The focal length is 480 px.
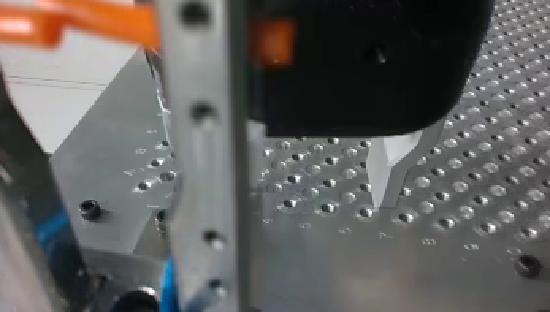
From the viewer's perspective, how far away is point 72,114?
154.3cm

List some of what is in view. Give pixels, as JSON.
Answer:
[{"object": "blue cable", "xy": [168, 303]}]

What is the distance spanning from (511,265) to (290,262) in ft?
0.34

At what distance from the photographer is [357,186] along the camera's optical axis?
0.27 meters

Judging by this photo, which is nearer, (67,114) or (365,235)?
(365,235)

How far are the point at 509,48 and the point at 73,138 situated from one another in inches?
13.65

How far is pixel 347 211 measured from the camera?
0.830ft

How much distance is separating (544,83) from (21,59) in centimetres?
166.3

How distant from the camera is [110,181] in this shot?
0.27 metres

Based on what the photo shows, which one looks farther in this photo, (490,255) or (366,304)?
(490,255)

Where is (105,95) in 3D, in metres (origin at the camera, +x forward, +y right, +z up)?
(0.336, -0.119, 0.042)

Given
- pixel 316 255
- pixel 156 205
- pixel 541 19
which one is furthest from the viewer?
pixel 541 19

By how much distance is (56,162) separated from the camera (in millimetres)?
278

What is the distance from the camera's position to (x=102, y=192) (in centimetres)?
25.9

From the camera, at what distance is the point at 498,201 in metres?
0.26

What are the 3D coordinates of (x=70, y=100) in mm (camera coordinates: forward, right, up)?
(1608, -689, 187)

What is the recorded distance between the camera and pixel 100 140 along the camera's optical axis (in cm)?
29.5

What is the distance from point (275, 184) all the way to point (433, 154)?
0.10 metres
